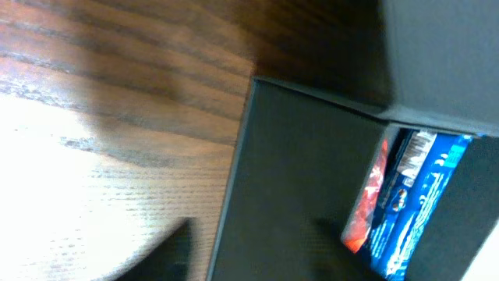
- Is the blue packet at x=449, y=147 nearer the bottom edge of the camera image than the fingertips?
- No.
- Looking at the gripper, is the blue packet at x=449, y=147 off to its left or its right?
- Right.
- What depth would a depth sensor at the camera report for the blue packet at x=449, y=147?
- 162 mm.
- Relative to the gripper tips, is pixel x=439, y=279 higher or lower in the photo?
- Lower.
